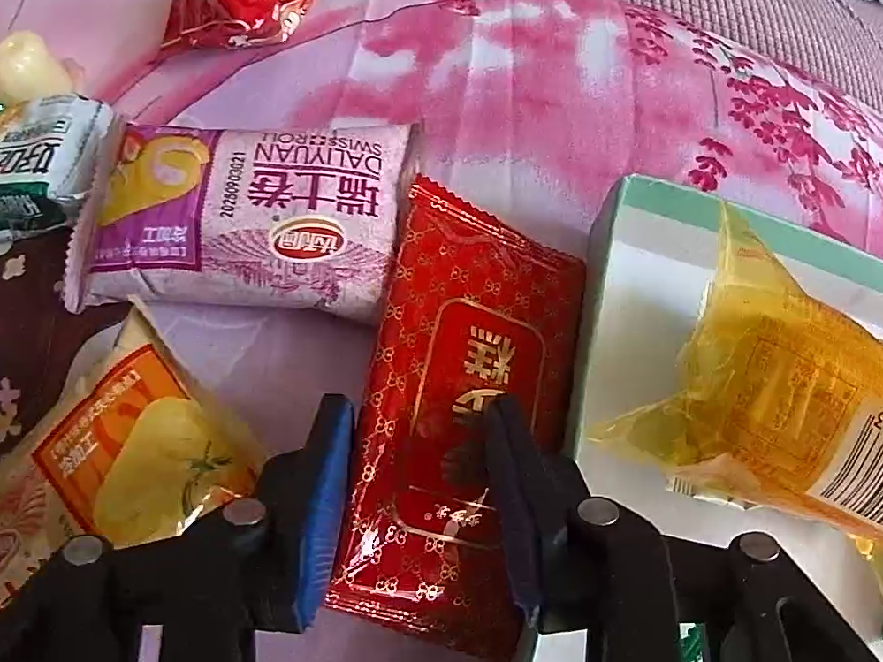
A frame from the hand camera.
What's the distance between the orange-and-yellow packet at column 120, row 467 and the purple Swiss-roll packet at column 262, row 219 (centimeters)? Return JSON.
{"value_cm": 7.0}

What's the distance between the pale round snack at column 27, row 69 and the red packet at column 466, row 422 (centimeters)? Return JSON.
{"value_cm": 20.1}

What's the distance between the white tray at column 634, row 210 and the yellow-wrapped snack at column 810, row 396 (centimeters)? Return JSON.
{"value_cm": 8.4}

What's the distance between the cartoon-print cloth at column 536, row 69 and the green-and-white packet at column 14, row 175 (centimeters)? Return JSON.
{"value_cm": 19.8}

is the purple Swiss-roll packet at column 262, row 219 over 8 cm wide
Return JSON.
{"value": false}

